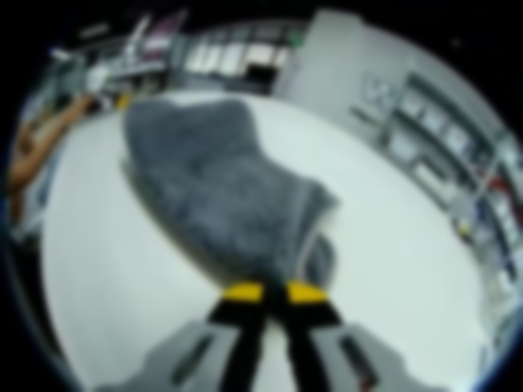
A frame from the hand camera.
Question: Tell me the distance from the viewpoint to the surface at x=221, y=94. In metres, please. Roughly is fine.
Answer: 0.70m

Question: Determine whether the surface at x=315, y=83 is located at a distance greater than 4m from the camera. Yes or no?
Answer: no

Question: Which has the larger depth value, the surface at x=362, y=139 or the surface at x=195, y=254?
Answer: the surface at x=362, y=139

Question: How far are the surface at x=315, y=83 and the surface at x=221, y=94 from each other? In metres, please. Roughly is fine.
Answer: 2.22m

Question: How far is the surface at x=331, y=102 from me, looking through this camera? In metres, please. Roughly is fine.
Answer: 2.23m

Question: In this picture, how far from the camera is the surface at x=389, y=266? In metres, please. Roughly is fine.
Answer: 0.18m

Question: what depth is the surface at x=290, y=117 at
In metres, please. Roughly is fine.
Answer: 0.64m

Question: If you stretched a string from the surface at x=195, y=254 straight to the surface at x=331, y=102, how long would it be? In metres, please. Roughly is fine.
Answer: 2.83m

